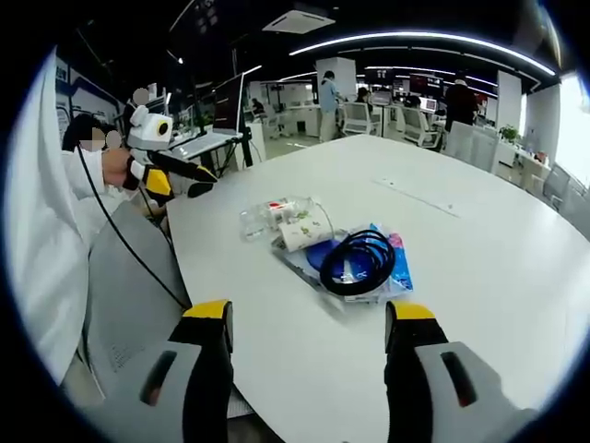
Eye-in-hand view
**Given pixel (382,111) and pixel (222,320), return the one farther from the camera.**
pixel (382,111)

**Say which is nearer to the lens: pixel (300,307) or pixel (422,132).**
pixel (300,307)

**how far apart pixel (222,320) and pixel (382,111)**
393.3 centimetres

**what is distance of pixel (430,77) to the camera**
211.1 centimetres

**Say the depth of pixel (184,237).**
41.4 centimetres

